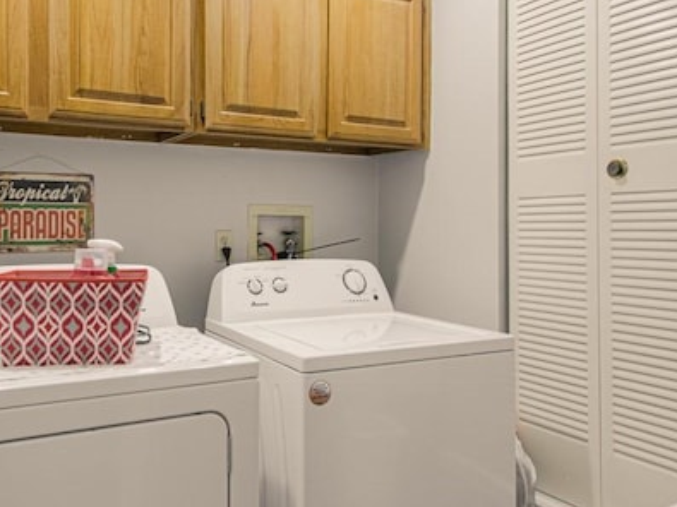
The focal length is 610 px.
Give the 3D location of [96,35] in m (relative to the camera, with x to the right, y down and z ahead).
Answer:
(-0.69, -0.63, 1.67)

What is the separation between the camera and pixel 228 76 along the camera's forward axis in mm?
1909

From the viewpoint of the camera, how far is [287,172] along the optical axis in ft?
8.00

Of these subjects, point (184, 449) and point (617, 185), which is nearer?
point (184, 449)

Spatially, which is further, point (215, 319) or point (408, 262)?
point (408, 262)

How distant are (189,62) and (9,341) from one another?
1002 millimetres

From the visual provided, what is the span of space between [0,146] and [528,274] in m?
1.77

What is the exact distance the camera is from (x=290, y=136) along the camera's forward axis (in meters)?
2.06

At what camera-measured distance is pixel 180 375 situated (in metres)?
1.27

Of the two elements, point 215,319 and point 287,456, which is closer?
point 287,456

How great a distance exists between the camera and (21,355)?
123cm

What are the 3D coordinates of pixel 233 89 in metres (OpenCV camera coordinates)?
(-0.34, -0.52, 1.92)

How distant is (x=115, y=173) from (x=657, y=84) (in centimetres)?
167

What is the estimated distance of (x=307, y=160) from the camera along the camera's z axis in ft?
8.18

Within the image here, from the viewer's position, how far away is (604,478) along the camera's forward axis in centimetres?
191

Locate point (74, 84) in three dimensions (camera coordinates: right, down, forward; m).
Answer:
(-0.75, -0.48, 1.65)

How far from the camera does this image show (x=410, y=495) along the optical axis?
1.64 meters

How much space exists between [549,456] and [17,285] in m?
1.68

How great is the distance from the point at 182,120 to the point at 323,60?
58 centimetres

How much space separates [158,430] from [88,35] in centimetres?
112

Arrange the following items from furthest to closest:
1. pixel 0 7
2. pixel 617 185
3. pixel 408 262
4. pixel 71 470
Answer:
1. pixel 408 262
2. pixel 617 185
3. pixel 0 7
4. pixel 71 470

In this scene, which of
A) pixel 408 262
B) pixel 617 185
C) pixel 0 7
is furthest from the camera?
pixel 408 262

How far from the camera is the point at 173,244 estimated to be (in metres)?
2.17
